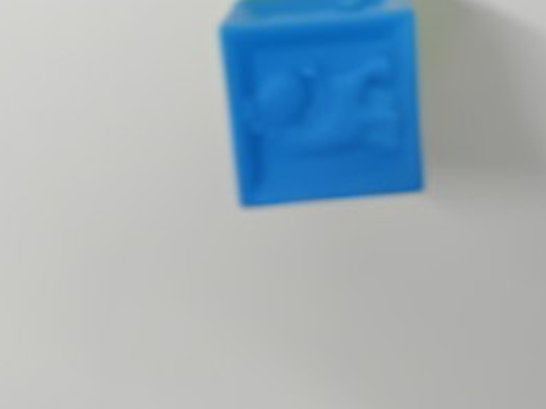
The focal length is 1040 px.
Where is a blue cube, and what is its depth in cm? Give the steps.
Location: (317, 60)
Edges: (229, 103), (417, 86)
Size in pixels = sqrt((417 - 229)^2 + (103 - 86)^2) = 189 px
Actual size ≈ 5.3 cm
Distance = focal length * actual size / size in pixels = 1040 * 5.3 / 189 = 29.2 cm
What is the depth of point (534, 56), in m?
0.390
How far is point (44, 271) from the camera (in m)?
0.411
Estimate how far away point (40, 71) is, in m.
0.391
